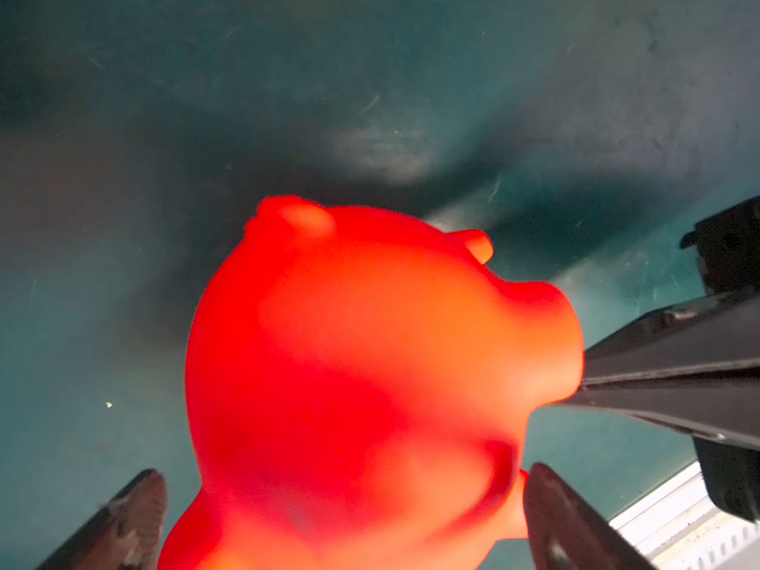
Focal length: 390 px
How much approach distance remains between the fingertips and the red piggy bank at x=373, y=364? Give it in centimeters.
1.0
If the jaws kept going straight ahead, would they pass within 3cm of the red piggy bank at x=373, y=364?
Yep
